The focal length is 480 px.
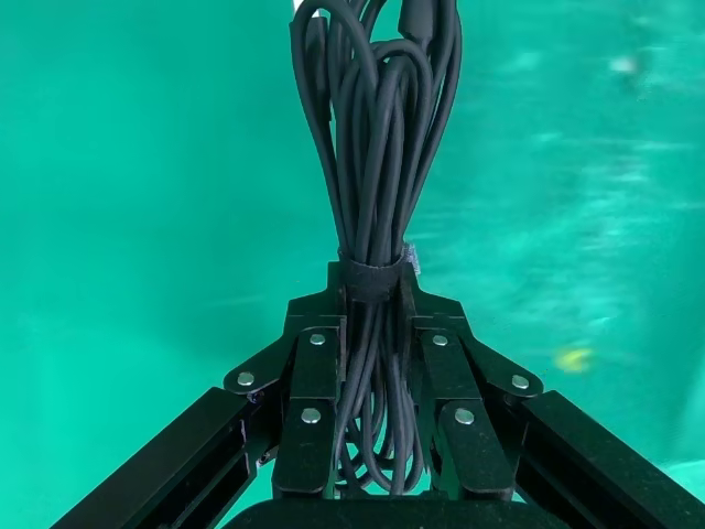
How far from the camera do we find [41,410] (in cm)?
29.4

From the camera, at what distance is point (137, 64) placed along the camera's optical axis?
0.216 metres

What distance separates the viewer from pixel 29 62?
0.227 m

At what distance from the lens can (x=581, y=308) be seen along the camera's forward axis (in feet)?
0.669

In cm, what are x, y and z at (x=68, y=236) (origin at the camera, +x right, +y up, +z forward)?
(-15.1, 1.5, 25.1)

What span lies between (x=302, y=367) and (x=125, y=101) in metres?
0.177

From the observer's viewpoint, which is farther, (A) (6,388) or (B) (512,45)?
(A) (6,388)

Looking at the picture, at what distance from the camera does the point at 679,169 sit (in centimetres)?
18.1

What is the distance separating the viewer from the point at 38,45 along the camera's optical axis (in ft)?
0.733

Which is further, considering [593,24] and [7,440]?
[7,440]

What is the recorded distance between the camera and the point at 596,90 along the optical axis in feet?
0.589

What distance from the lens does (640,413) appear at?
0.694 feet

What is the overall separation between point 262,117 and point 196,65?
3.7 cm

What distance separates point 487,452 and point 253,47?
0.184 meters

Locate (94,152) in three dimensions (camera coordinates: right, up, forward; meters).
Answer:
(-0.127, 0.055, 0.234)

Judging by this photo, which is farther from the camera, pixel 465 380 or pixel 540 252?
pixel 540 252

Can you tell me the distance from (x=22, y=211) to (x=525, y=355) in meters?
0.267

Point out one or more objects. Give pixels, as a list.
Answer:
- data cable (379,143)
